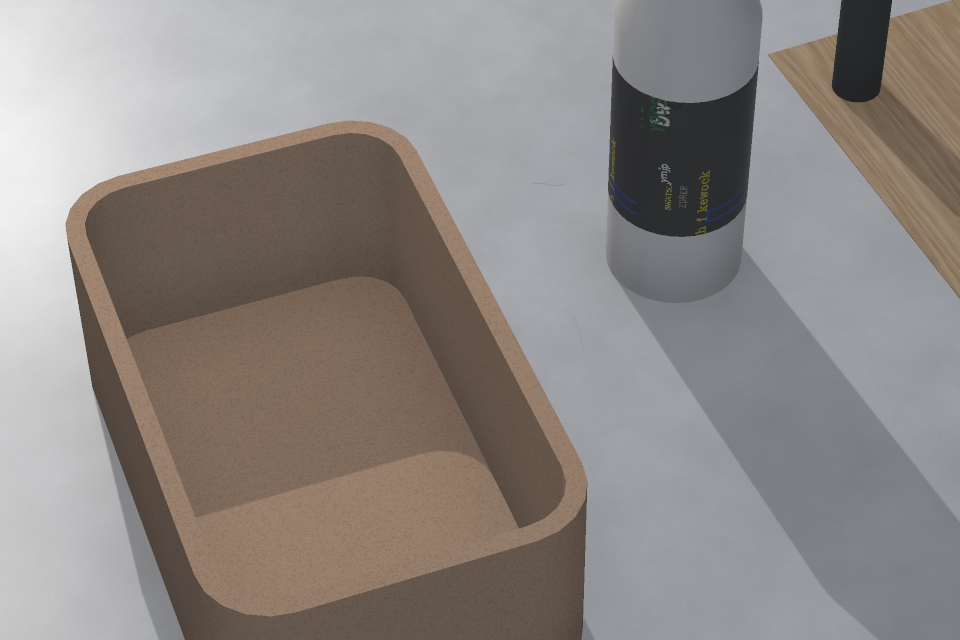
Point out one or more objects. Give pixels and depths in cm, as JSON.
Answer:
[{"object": "bin", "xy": [324, 400], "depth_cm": 110.0}]

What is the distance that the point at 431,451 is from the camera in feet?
3.542

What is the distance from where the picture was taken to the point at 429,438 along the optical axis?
1085 millimetres

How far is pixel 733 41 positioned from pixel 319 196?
0.191 m

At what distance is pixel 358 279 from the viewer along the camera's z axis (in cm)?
115.0

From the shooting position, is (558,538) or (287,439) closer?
(558,538)

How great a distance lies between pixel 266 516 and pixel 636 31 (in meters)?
0.244

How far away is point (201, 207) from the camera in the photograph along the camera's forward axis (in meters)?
1.092

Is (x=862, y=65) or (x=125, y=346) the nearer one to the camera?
(x=125, y=346)

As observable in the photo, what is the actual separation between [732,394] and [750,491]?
0.054 metres

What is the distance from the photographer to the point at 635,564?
1.041m

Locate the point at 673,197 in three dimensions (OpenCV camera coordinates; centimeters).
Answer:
(8.1, -5.1, 109.7)

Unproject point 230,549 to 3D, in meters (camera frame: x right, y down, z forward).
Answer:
(-0.099, 0.091, 1.044)

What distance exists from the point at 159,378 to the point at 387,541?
0.133m

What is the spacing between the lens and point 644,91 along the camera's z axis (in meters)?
1.063

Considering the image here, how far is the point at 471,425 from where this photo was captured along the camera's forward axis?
1.083m

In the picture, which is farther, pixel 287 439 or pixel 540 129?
pixel 540 129

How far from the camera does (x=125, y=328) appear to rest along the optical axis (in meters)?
1.121
